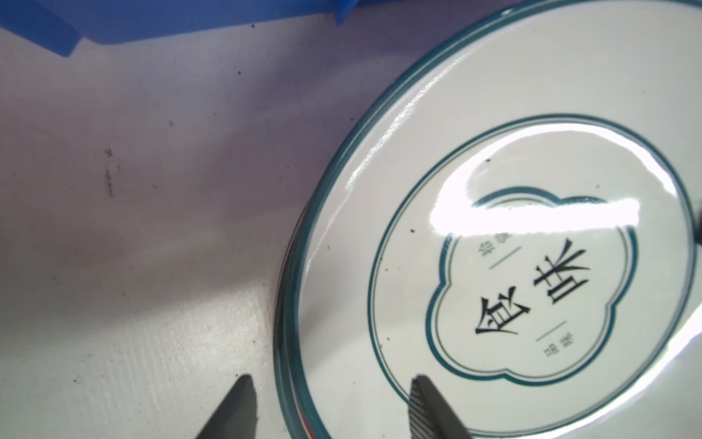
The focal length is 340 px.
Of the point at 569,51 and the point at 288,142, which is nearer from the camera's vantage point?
the point at 569,51

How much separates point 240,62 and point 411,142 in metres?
0.080

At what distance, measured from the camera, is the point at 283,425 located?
171mm

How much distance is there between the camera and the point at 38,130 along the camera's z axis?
0.118m

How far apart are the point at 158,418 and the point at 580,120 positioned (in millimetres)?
200

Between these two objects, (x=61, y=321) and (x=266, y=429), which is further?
(x=266, y=429)

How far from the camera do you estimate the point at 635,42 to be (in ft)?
0.351

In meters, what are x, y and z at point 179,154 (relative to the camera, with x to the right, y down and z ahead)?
(-0.070, -0.025, 0.135)

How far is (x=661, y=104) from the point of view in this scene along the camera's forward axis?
0.389 ft

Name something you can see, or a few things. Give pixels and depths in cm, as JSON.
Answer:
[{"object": "white lettered plate", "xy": [530, 274], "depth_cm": 13.9}]

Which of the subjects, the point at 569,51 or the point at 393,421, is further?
the point at 393,421

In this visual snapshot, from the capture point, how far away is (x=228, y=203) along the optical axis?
0.145m

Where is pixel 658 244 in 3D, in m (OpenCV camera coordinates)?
(0.119, 0.008, 0.141)

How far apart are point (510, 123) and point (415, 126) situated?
34mm

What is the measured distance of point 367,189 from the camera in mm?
108

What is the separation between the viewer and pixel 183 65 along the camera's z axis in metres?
0.130

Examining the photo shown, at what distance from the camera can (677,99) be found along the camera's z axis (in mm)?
118

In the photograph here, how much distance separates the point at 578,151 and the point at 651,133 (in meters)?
0.025
